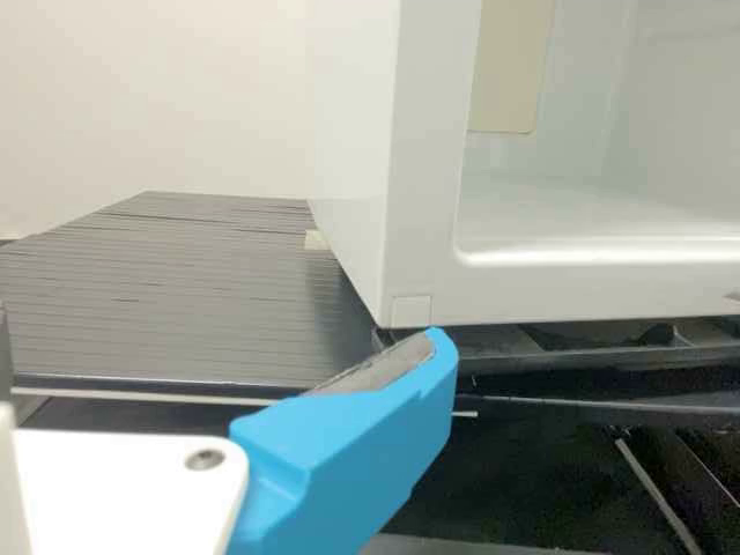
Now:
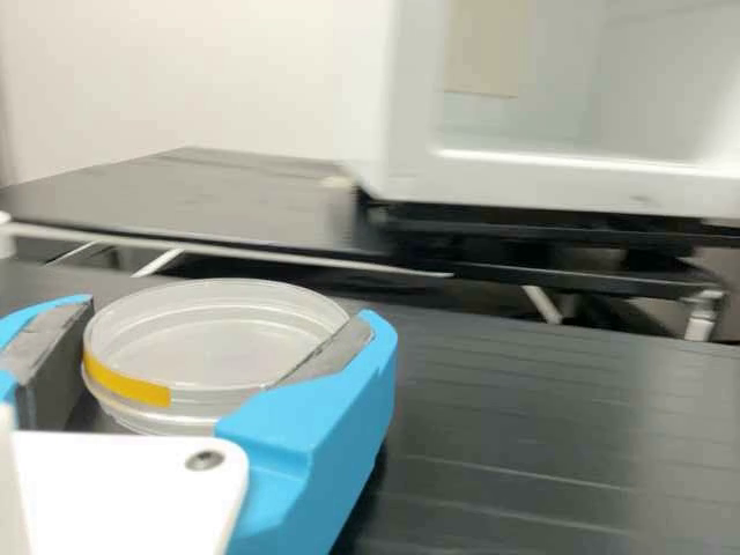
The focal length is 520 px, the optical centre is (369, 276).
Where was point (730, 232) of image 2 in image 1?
out of view
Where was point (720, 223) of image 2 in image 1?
out of view
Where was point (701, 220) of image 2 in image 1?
out of view
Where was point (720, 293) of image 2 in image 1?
out of view
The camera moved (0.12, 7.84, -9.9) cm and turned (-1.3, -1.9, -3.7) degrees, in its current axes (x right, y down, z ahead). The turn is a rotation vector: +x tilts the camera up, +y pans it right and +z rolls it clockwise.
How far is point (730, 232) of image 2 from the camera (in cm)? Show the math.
In image 1: out of view, so can't triangulate
Estimated depth ~ 39.9 cm
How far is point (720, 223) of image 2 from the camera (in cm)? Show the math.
In image 1: out of view, so can't triangulate
Estimated depth ~ 39.9 cm
